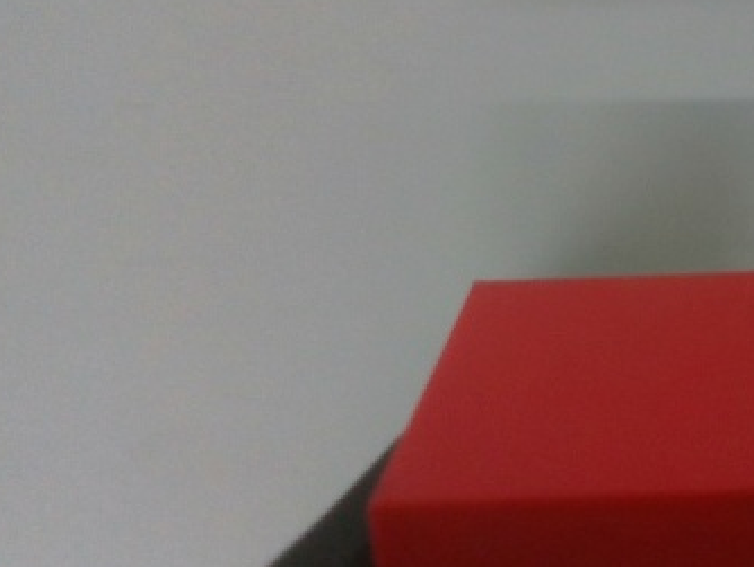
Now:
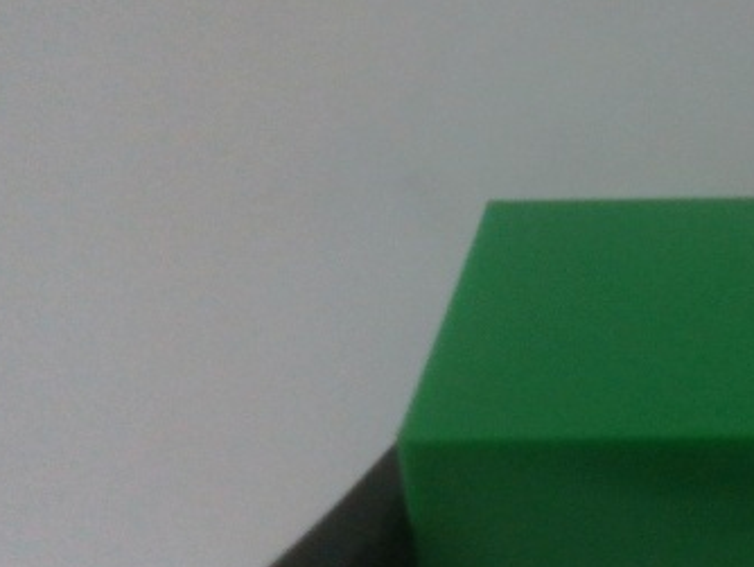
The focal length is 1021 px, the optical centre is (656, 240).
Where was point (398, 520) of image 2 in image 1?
on the gripper
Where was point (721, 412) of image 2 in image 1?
moved
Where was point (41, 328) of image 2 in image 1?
[376, 384]
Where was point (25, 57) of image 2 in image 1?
[394, 98]
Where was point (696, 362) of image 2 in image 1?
moved
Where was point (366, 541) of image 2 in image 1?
on the gripper
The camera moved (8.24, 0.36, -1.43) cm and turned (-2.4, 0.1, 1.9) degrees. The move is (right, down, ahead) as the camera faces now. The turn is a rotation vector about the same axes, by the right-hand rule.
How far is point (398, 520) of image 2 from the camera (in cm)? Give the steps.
Same point in image 1: it moves with the camera, so can't triangulate
Depth ≈ 9.7 cm
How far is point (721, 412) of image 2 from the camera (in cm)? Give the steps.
Same point in image 1: it moved, so can't triangulate
Depth ≈ 10.4 cm
